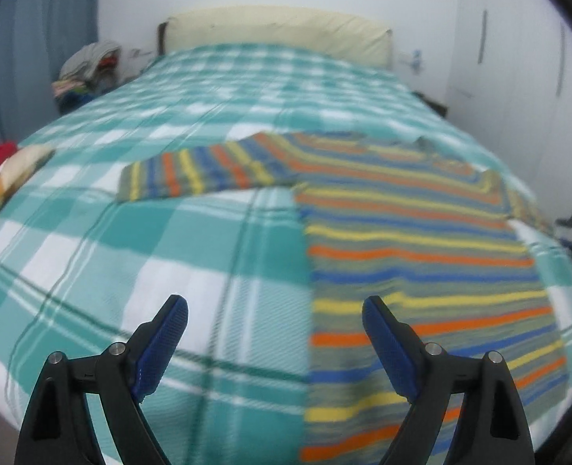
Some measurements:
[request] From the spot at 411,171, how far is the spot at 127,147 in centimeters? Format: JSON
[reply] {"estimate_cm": 49.1}
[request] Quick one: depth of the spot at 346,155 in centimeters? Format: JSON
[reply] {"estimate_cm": 36.3}
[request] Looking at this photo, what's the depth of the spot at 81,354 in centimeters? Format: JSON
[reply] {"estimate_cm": 11.5}
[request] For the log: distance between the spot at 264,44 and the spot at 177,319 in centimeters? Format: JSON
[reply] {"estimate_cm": 160.3}
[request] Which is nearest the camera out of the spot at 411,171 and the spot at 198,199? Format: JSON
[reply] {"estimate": "spot at 198,199"}
